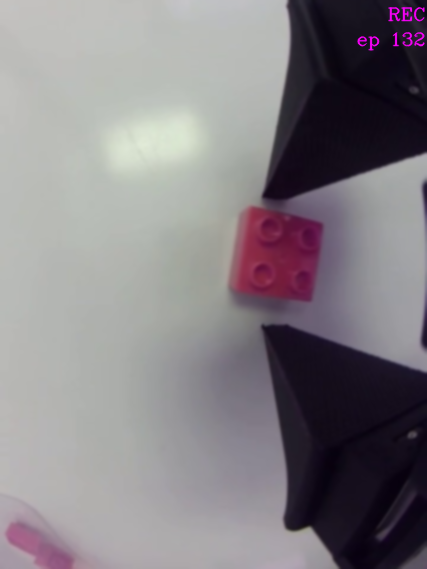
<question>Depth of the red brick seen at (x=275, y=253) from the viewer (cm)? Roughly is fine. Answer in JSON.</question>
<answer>{"answer_cm": 10}</answer>
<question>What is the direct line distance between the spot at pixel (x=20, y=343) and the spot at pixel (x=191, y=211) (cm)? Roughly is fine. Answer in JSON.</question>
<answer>{"answer_cm": 11}</answer>
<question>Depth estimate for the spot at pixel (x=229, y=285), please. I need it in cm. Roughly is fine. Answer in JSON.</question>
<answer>{"answer_cm": 12}</answer>
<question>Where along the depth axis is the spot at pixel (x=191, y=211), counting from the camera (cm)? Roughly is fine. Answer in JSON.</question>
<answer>{"answer_cm": 11}</answer>
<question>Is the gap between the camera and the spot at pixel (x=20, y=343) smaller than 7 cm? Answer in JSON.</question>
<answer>{"answer": false}</answer>
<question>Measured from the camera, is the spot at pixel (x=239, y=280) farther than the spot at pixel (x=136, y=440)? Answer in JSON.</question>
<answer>{"answer": false}</answer>
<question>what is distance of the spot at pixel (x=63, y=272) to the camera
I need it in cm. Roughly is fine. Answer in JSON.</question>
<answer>{"answer_cm": 11}</answer>
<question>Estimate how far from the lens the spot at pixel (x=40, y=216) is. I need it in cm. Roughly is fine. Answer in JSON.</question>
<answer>{"answer_cm": 10}</answer>
